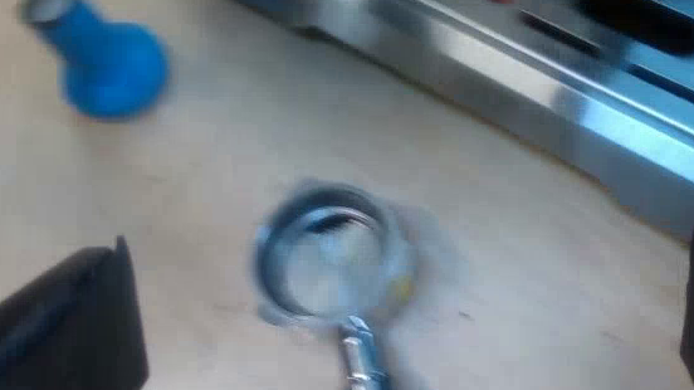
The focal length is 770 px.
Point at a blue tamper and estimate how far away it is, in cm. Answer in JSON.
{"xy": [104, 62], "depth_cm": 35.2}
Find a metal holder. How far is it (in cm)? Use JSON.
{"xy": [335, 257], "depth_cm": 33.5}
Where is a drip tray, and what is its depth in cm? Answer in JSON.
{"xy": [562, 37], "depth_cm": 30.4}
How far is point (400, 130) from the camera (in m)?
0.36
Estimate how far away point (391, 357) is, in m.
0.32
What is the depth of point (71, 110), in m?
0.38
